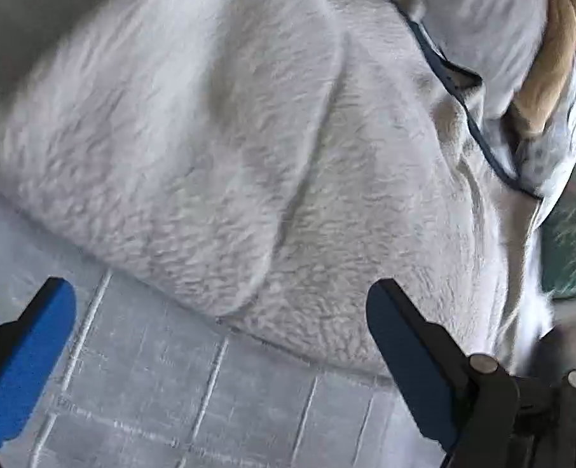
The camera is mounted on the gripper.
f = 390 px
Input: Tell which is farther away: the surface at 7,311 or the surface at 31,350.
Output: the surface at 7,311
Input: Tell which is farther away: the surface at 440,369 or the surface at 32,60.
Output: the surface at 32,60
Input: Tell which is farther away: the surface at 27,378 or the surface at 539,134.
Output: the surface at 539,134
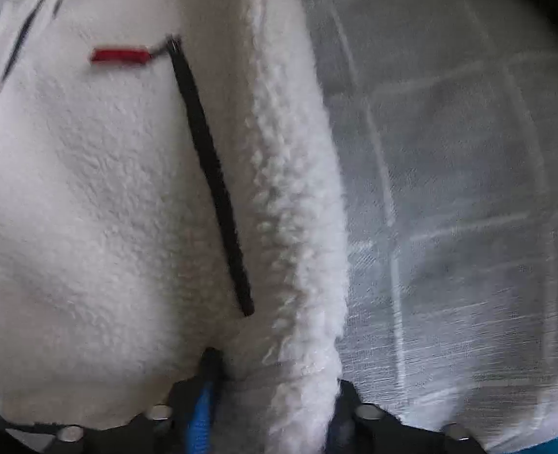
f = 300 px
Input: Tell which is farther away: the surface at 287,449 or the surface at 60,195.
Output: the surface at 60,195
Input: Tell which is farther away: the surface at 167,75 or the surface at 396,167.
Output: the surface at 396,167
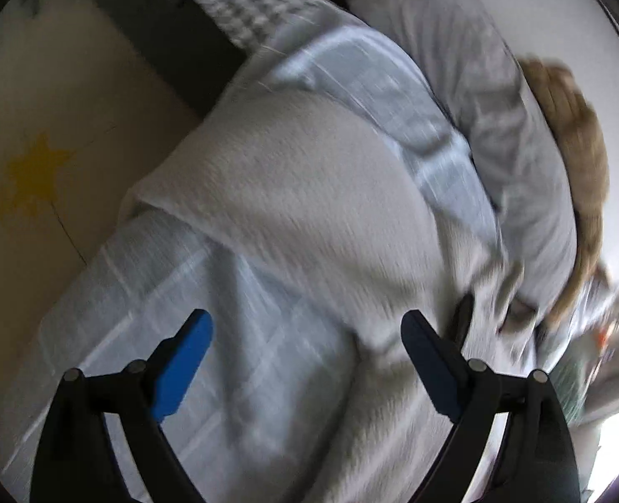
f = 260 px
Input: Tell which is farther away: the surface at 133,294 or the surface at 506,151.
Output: the surface at 506,151
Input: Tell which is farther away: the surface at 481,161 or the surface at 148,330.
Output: the surface at 481,161
